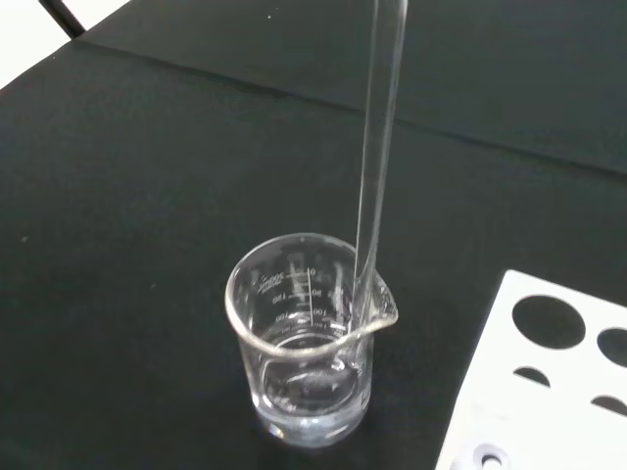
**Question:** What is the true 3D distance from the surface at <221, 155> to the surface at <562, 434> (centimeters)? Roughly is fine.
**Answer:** 33 cm

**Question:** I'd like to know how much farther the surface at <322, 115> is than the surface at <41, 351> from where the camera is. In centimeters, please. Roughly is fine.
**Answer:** 15 cm

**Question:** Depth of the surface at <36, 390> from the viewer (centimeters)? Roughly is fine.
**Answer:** 34 cm

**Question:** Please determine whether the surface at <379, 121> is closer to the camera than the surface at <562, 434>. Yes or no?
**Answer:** No

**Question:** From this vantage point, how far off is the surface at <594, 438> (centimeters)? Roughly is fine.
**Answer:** 23 cm

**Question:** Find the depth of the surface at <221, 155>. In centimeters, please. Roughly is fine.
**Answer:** 47 cm

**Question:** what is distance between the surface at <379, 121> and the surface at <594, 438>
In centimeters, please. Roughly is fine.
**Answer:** 32 cm

